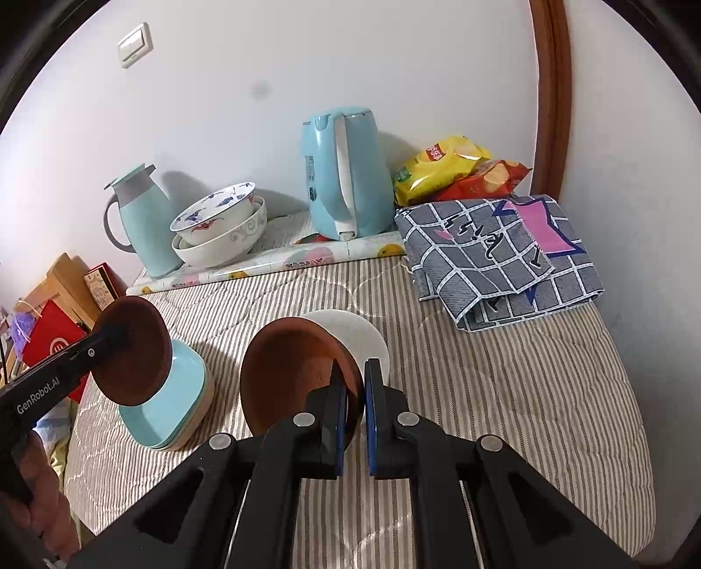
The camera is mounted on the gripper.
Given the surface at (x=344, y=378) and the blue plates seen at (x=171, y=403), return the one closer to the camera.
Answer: surface at (x=344, y=378)
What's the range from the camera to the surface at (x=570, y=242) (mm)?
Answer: 292
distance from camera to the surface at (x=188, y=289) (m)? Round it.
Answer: 0.43
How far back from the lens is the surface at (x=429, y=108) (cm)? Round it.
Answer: 40
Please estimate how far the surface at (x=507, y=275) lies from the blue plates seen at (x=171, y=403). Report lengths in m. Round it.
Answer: 0.46
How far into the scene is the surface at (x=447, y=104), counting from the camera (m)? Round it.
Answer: 0.39
